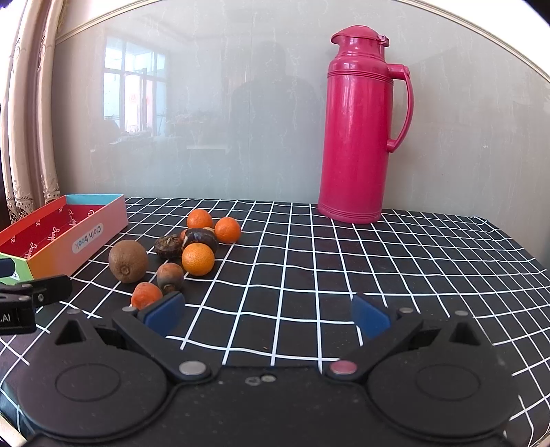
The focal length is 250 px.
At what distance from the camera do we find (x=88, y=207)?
41.2cm

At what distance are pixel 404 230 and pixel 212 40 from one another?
583 mm

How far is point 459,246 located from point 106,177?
2.853 feet

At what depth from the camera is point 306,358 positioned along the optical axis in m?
0.20

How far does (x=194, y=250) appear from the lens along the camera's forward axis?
289 mm

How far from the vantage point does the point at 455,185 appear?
0.53 metres

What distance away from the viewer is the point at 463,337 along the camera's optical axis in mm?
65

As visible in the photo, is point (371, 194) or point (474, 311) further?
point (371, 194)

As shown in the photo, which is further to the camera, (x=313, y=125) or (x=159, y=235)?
(x=313, y=125)

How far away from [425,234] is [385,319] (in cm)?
42.4

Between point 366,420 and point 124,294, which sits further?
point 124,294

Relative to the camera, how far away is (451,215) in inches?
20.98

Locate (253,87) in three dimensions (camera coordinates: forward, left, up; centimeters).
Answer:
(49.6, 3.5, 32.1)

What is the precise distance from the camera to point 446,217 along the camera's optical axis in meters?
0.52

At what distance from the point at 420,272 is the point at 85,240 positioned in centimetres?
47.9

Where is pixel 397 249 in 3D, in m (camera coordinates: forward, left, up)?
(0.374, -0.206, -0.025)

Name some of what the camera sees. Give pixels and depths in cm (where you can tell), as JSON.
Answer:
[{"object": "empty colourful box", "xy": [65, 232]}, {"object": "brown kiwi", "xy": [128, 261], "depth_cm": 25.4}, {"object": "tall pink thermos jug", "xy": [361, 127], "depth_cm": 40.4}, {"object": "checked tablecloth", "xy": [378, 275], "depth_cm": 31.0}]

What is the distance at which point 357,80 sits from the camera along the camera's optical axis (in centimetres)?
37.0
